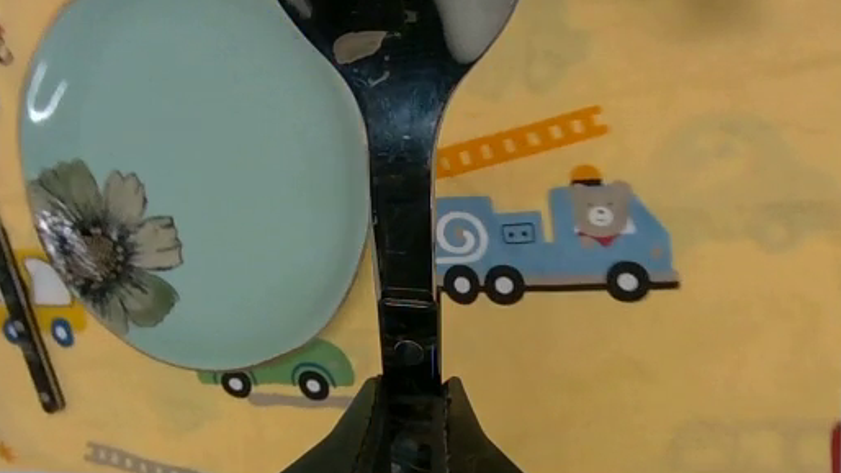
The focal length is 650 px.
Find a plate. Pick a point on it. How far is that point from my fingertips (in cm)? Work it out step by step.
Where the fingertips would meet: pixel (417, 389), depth ≈ 14.9 cm
Plate: pixel (195, 144), depth ≈ 32.4 cm
Forward = object depth - fingertip depth = 32.4 - 14.9 = 17.5 cm
Right of the fingertips ≈ -11.8 cm
Down from the fingertips ≈ -10.0 cm
Distance = √(forward² + right² + down²) = √(17.5² + (-11.8)² + (-10.0)²) = 23.4 cm
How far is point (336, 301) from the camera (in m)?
0.31
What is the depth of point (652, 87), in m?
0.27
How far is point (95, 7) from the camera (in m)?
0.31
